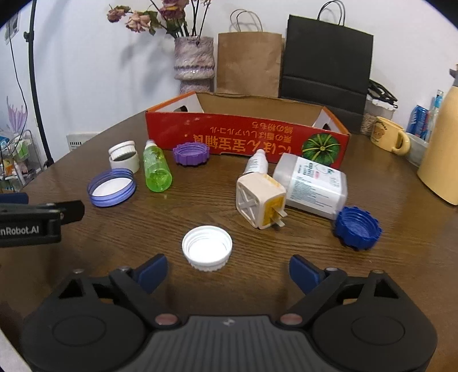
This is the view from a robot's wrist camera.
In distance from the camera, the red cardboard box near [234, 124] compared with the beige plug cube near [260, 197] is farther.
For the red cardboard box near [234, 124] versus the white cap near [207, 245] in the camera frame, the vertical direction is up.
Left/right direction to push the beige plug cube near [260, 197] to the green bottle: left.
The red cardboard box near [234, 124], as compared with the green bottle, is found further to the right in the image.
Measured along the camera's axes, the move that sends the beige plug cube near [260, 197] to where the white cap near [207, 245] is comes to 4cm to the left, 4cm down and 1cm back.
Vertical direction in the photo, the green bottle to the white cap near [207, 245]: down.
